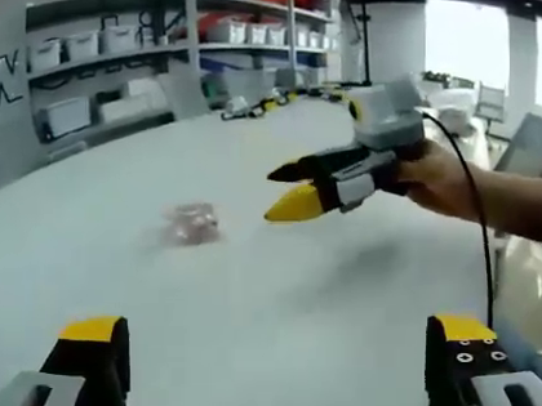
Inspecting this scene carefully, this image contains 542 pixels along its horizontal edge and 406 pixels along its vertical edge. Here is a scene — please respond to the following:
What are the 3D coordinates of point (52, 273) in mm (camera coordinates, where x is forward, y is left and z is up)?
(268, 294, -95)

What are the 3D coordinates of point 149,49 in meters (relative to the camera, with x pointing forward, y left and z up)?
(1.907, 1.058, 1.318)

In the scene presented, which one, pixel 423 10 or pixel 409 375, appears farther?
pixel 423 10

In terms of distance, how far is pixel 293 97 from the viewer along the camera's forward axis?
1421 mm

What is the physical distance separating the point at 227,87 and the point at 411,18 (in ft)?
14.06

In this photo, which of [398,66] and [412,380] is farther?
[398,66]

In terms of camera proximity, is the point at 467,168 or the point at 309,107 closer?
the point at 467,168

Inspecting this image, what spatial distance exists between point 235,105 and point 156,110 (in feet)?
4.83

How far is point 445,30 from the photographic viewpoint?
11.878ft

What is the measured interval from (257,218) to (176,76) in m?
1.72

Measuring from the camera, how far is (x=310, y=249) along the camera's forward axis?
12.12 inches

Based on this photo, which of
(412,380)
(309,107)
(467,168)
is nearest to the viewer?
(412,380)

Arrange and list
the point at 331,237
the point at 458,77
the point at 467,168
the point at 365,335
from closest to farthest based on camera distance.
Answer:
the point at 365,335 < the point at 467,168 < the point at 331,237 < the point at 458,77

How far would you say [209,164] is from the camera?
59.0cm

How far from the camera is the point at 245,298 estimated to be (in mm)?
246

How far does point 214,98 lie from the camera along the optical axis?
2614mm

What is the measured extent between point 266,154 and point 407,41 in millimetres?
5464

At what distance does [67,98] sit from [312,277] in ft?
9.14

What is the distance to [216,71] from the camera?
3120mm

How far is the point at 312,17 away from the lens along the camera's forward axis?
3413 millimetres

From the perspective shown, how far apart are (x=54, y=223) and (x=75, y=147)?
56.20 inches

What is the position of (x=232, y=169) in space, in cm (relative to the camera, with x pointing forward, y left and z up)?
(55.0, 7.8, 6.8)

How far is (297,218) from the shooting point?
20.9cm
